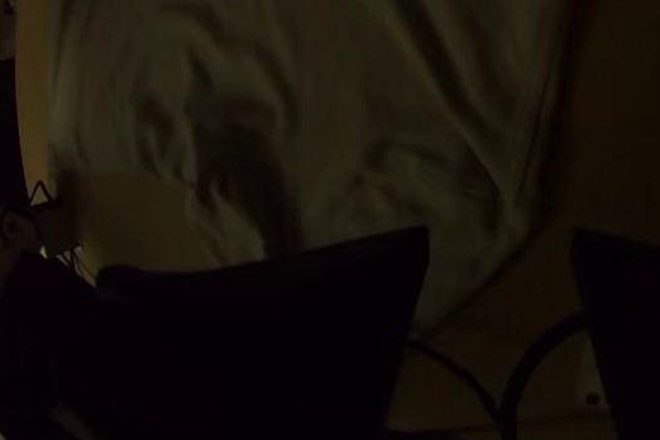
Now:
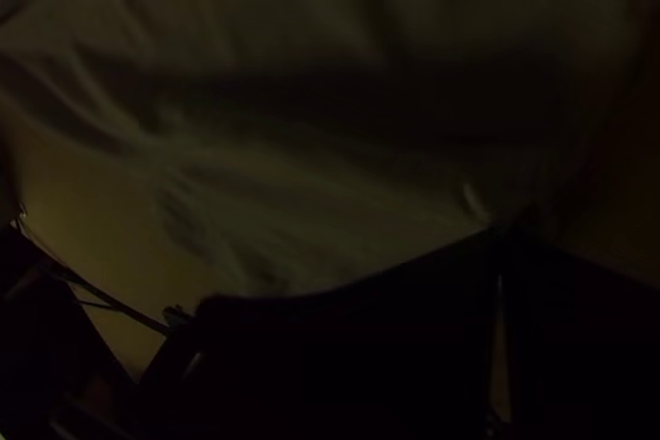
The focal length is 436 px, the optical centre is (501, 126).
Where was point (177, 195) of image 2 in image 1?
[217, 167]
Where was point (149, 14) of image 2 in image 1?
[216, 28]
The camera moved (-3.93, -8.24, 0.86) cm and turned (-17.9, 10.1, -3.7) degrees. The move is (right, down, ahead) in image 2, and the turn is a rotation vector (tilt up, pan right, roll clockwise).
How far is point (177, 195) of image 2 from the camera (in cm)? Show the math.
Same point in image 1: (217, 167)
Lens distortion: too large to triangulate
Depth ≈ 16.6 cm
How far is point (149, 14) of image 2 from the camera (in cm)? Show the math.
Same point in image 1: (216, 28)
Lens distortion: too large to triangulate
Depth ≈ 15.3 cm
